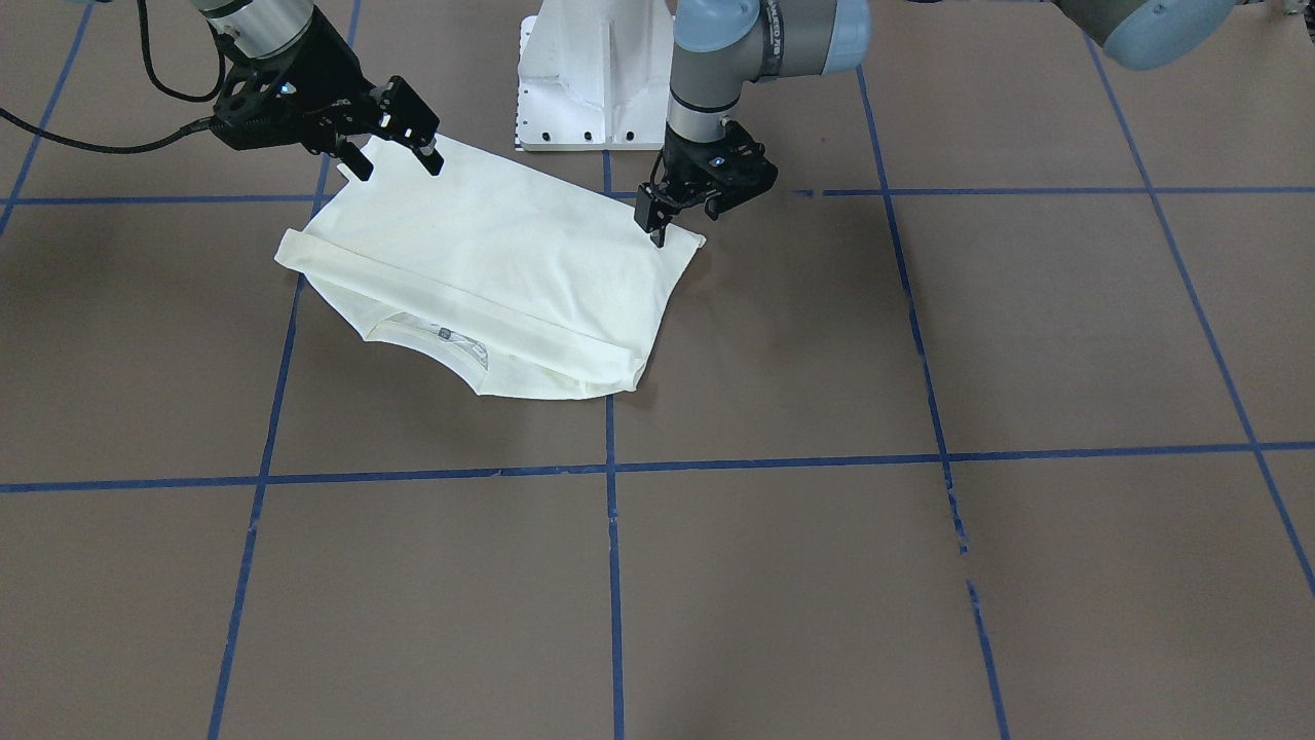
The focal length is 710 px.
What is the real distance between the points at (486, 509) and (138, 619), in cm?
37.2
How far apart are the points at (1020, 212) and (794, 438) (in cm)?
49.8
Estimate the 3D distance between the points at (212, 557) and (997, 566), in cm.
87.4
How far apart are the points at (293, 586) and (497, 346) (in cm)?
35.0
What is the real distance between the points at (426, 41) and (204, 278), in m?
0.494
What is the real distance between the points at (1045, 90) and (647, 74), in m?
0.634
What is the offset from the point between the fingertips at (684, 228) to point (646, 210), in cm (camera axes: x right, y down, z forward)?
-4.8, -0.3, -9.3
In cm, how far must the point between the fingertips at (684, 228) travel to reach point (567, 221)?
15.9
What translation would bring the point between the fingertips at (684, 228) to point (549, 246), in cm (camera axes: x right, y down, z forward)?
-18.1, 1.9, 2.0
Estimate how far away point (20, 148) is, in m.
0.973
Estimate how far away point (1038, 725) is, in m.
0.740
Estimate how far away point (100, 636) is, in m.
0.735
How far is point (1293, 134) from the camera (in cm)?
111.9
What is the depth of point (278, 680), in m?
0.725
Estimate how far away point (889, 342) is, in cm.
92.2
